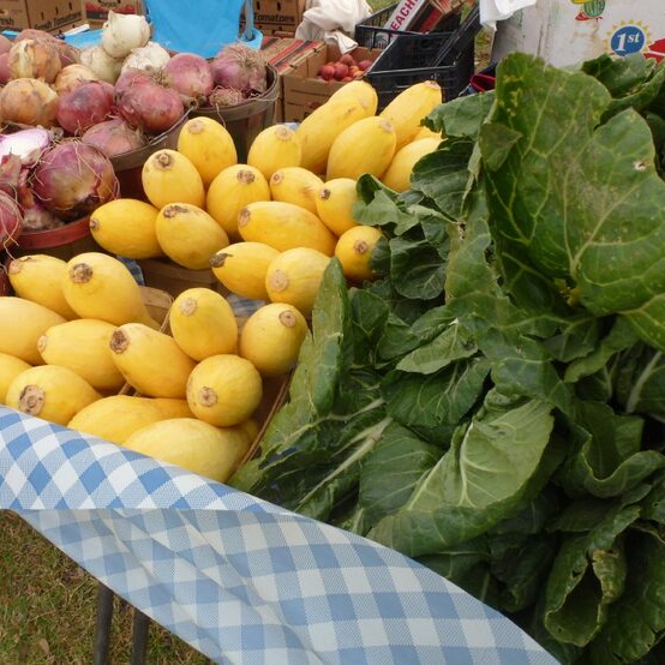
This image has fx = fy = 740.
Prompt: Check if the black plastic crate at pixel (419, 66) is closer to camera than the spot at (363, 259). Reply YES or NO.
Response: NO

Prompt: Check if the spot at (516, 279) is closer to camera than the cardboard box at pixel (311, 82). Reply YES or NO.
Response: YES

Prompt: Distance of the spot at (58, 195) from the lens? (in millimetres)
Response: 864 mm

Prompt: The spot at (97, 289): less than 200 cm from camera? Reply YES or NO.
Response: YES

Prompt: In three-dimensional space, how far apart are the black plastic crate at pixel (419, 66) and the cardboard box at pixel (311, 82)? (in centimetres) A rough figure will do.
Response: 26 cm

